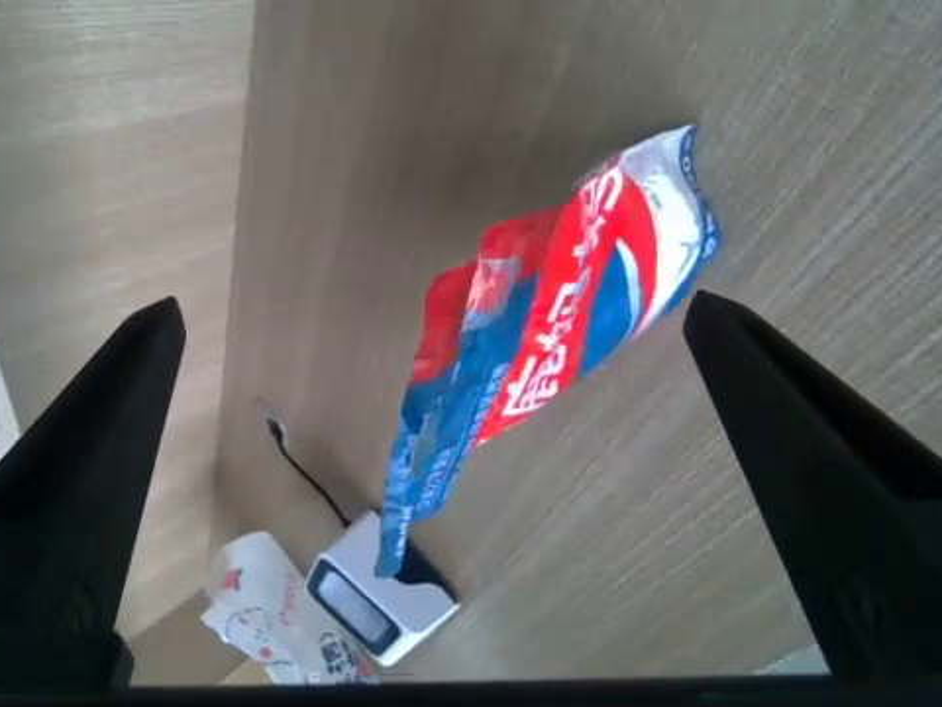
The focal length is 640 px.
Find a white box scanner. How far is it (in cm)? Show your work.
Location: (393, 609)
Endpoints: (336, 544), (426, 635)
Apparent size = sqrt((426 - 336)^2 + (635 - 544)^2) = 128 px
Physical size: about 10.0 cm
Depth = focal length * physical size / apparent size = 640 * 10.0 / 128 = 50.0 cm
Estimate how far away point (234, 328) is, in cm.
60.1
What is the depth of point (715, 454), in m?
0.301
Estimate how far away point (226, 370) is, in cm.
63.6
